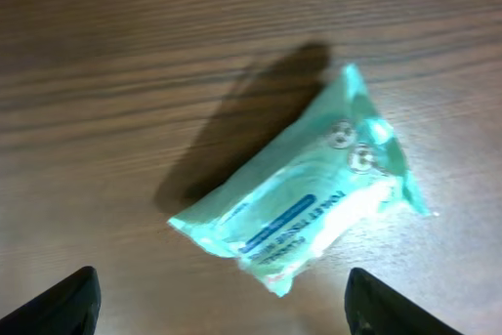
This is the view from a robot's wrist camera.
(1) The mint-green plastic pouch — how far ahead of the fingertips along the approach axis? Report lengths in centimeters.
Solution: 5.8
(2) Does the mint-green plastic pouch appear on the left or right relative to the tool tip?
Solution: right
